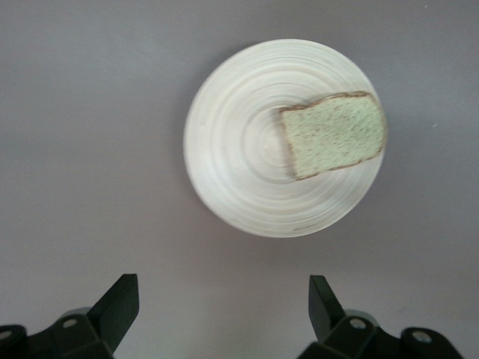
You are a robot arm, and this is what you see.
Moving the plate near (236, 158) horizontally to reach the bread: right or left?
Right.

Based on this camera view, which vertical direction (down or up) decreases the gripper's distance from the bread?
Up.

